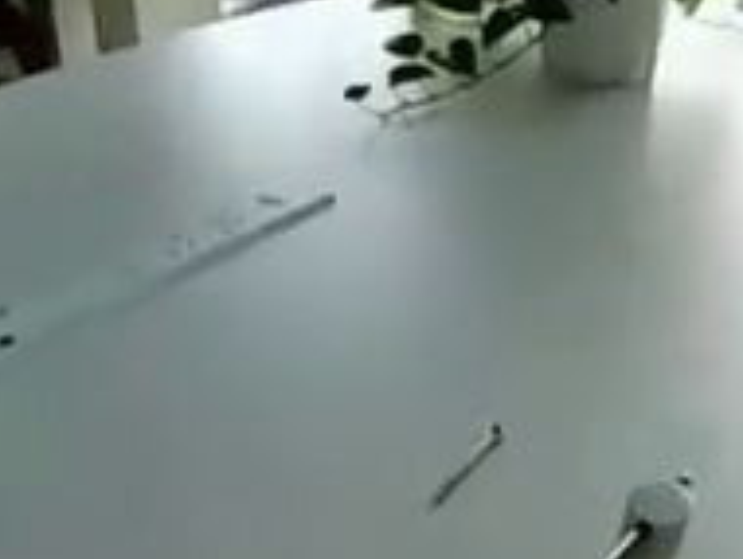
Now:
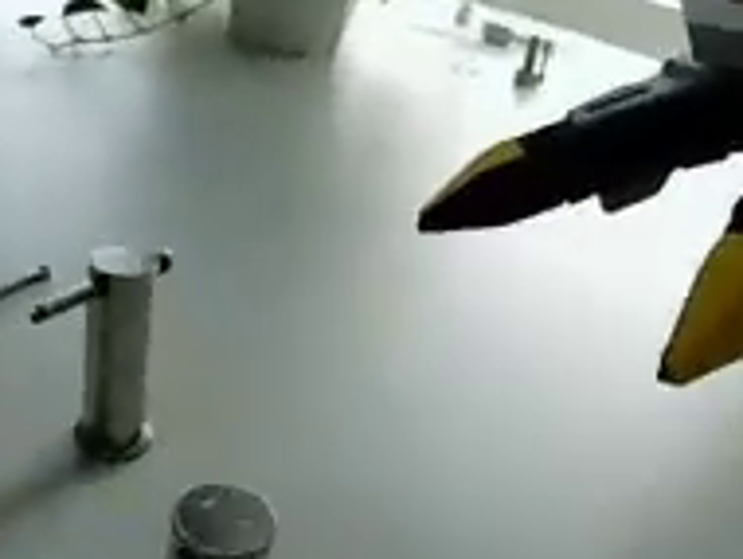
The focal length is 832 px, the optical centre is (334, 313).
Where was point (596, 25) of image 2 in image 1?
out of view
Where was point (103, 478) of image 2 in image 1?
out of view
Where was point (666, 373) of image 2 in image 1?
out of view
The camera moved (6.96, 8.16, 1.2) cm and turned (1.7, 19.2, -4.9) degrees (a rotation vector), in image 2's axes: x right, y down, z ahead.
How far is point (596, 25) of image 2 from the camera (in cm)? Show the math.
Match in image 1: out of view, so can't triangulate
Estimated depth ≈ 224.2 cm
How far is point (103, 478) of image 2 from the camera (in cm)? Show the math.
Match in image 1: out of view, so can't triangulate
Estimated depth ≈ 24.2 cm
